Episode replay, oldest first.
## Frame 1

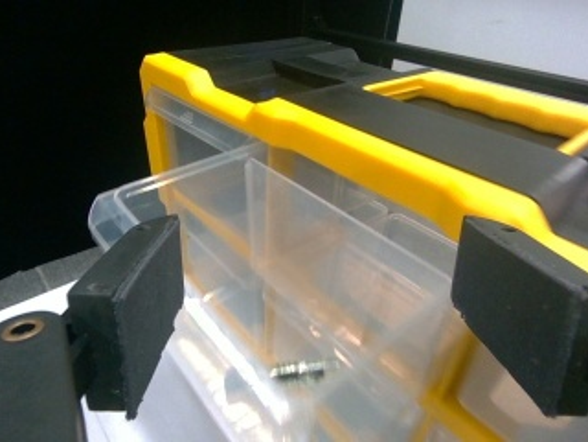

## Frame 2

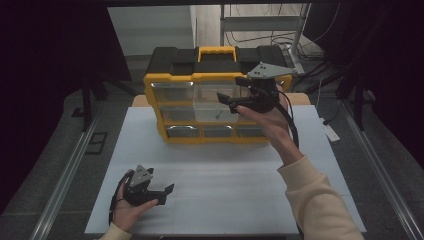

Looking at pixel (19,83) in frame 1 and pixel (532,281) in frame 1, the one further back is pixel (19,83) in frame 1.
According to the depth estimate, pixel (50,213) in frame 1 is 127cm from the camera.
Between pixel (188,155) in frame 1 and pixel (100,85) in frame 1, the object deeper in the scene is pixel (100,85) in frame 1.
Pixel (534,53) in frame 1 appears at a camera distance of 143cm.
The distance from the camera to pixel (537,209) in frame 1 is 13cm.
